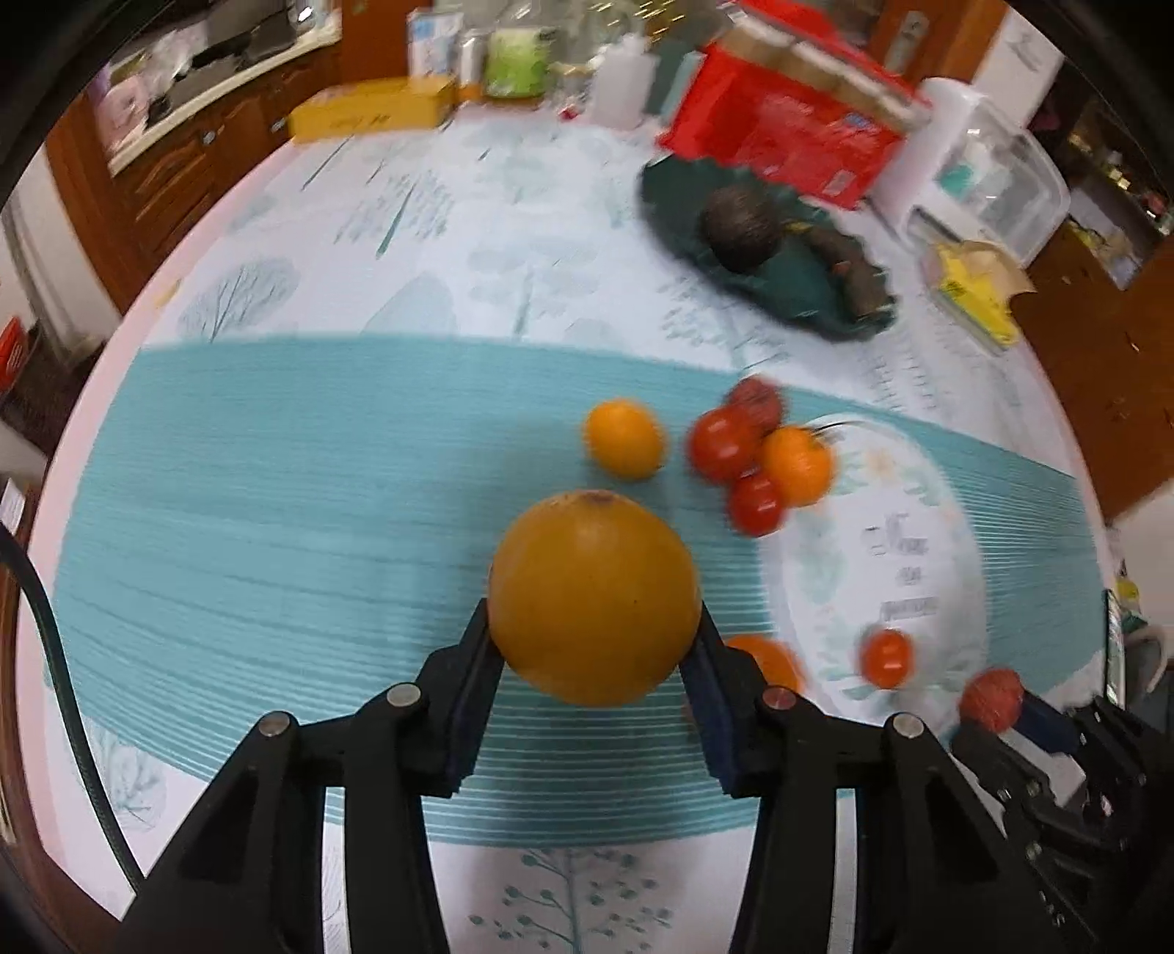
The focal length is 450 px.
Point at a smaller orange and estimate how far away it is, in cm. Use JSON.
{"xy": [625, 442], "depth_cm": 17.7}
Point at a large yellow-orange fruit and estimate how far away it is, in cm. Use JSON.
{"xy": [593, 584], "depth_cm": 8.6}
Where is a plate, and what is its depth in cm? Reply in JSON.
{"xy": [886, 551], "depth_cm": 20.9}
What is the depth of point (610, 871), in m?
0.128
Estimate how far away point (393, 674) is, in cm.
14.8
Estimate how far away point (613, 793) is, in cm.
14.3
